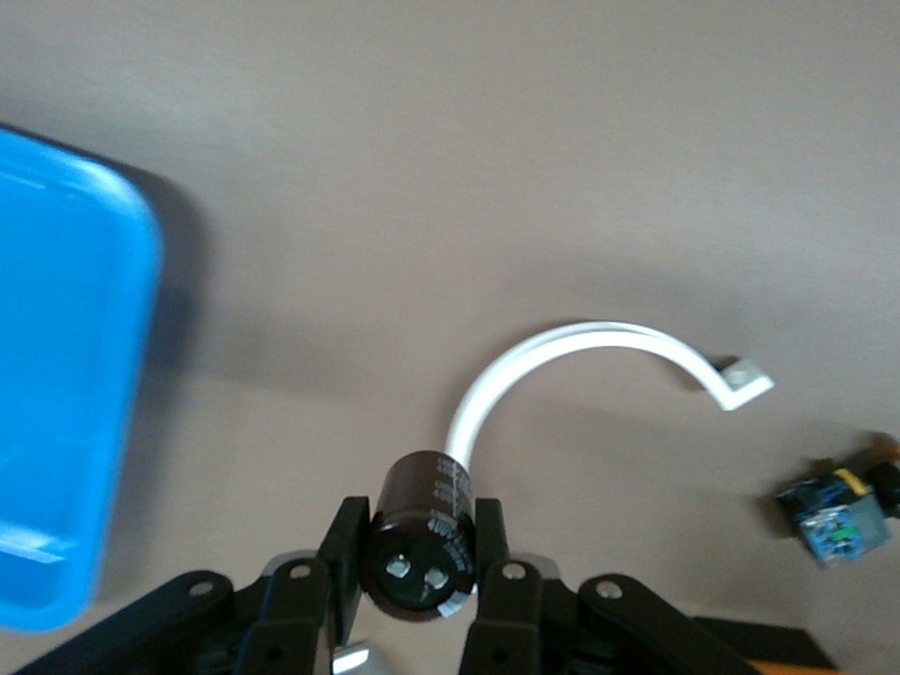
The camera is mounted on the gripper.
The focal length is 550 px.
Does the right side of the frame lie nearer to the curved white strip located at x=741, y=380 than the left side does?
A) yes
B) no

A

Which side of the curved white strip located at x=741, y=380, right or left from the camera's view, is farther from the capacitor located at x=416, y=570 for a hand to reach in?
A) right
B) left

A

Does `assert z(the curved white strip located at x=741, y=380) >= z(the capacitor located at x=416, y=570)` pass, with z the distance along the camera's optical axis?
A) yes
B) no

A

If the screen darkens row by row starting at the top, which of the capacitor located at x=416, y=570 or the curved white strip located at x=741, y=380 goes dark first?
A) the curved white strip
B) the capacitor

A

